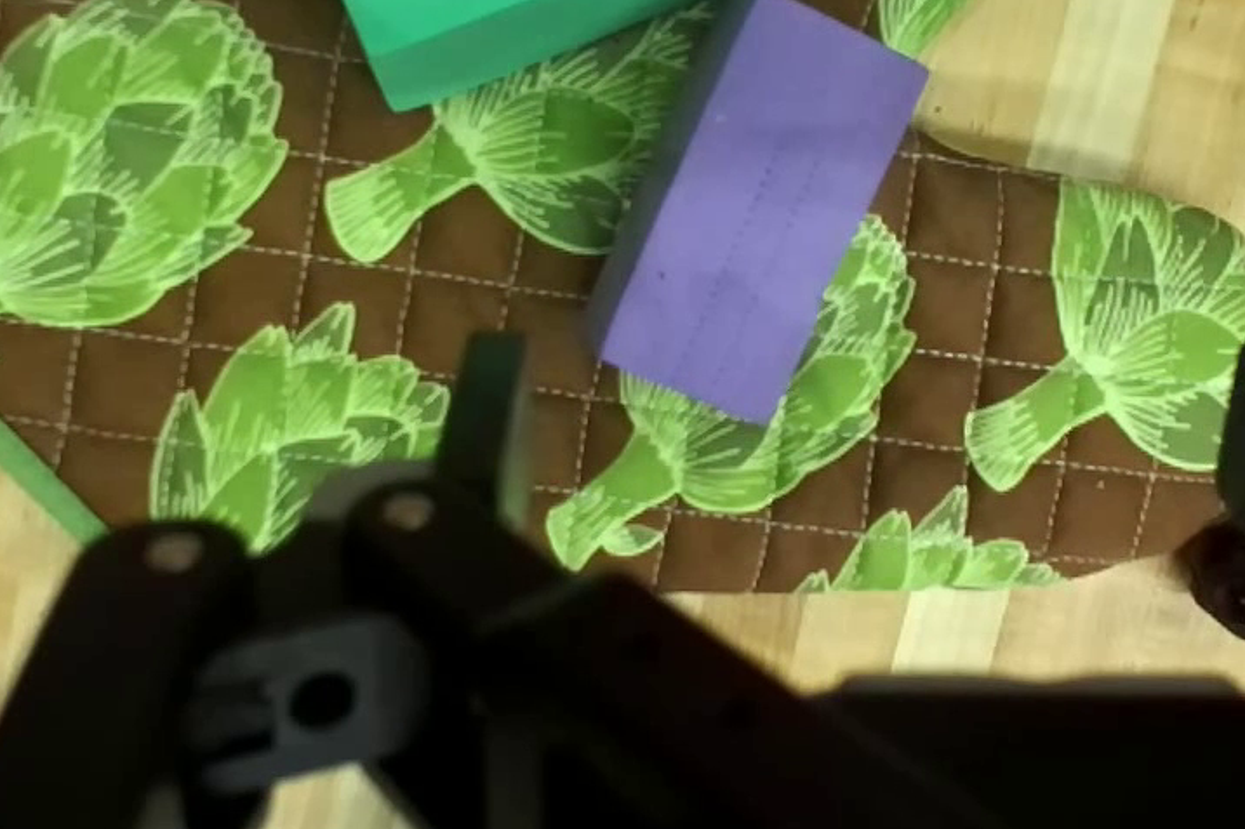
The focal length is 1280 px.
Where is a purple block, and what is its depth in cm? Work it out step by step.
Pixel: (790, 124)
Edges: (667, 386), (834, 21)
Size in pixels = √((834 − 667)² + (386 − 21)²) = 401 px
True size ≈ 7.6 cm
Distance = focal length × true size ÷ size in pixels = 1280 × 7.6 ÷ 401 = 24.3 cm
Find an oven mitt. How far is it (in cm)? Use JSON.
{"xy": [186, 254], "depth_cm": 26.5}
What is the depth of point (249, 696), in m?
0.108
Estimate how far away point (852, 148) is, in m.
0.243
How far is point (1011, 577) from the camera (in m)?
0.292
